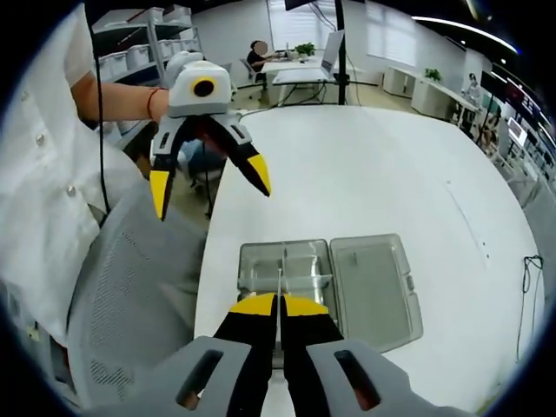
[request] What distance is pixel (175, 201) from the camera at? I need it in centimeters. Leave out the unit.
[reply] 146.0
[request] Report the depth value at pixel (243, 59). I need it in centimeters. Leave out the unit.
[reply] 237.4
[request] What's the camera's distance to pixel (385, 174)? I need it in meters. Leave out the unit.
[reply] 0.365
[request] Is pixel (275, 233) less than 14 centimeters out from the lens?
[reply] no
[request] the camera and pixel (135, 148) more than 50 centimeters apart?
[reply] yes
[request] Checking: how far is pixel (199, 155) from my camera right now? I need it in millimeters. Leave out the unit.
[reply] 894
